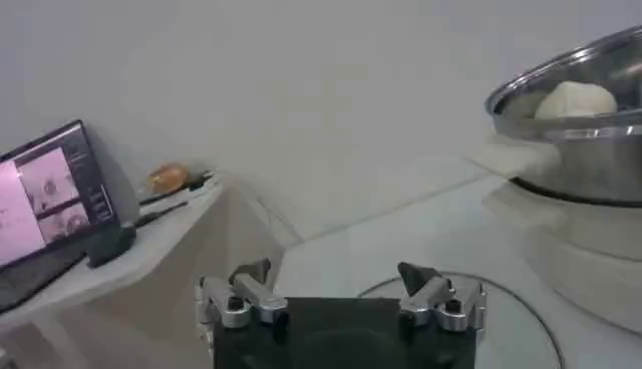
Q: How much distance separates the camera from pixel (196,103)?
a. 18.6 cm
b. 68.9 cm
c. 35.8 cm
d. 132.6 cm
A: b.
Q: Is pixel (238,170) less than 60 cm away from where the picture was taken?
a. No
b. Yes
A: a.
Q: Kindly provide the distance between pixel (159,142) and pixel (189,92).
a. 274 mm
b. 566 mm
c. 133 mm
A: c.
